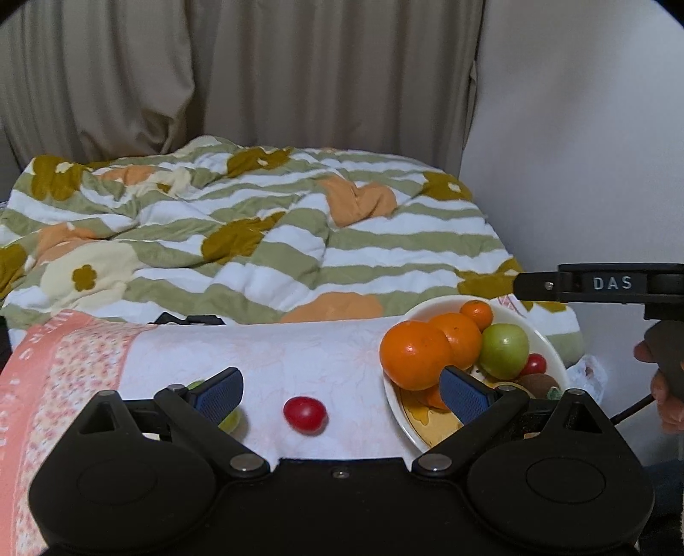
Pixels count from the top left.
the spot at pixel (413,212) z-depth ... 85.1 centimeters
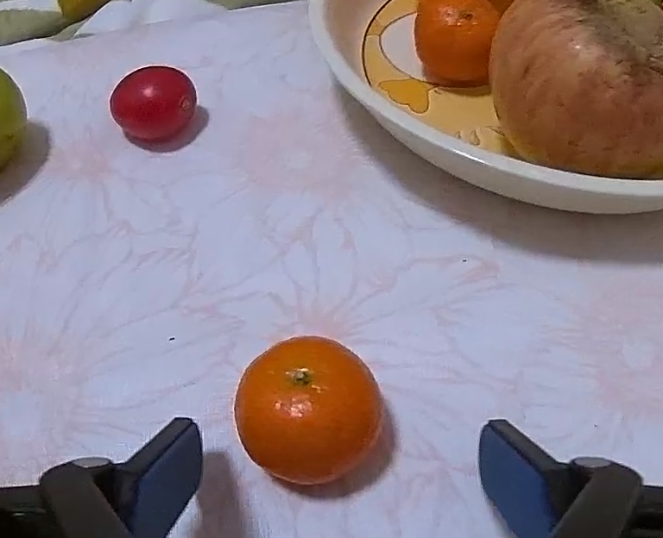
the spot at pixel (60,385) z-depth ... 18.7 centimeters
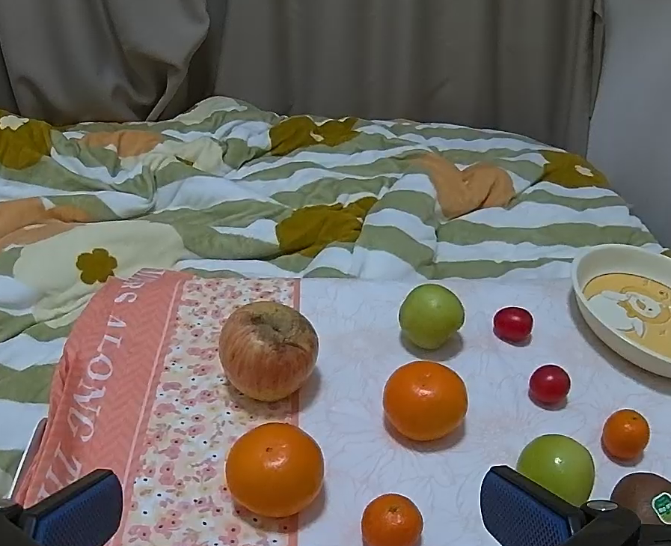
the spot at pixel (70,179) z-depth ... 102.8 centimeters
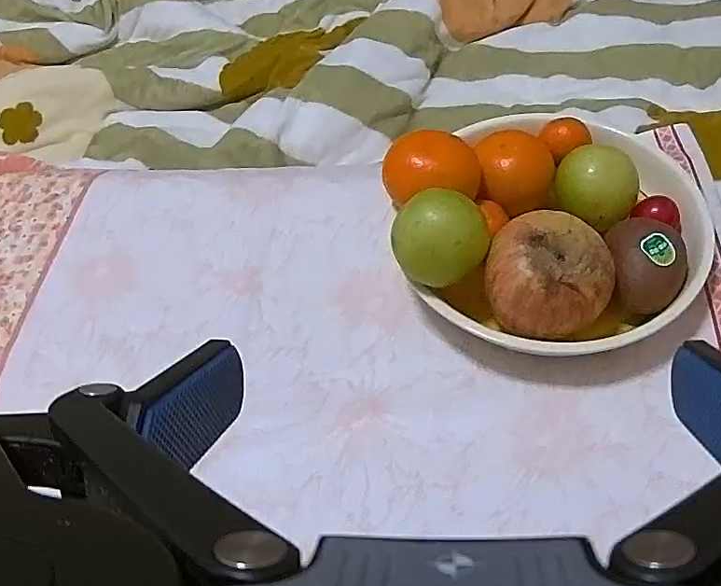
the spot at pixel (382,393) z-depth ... 39.3 centimeters
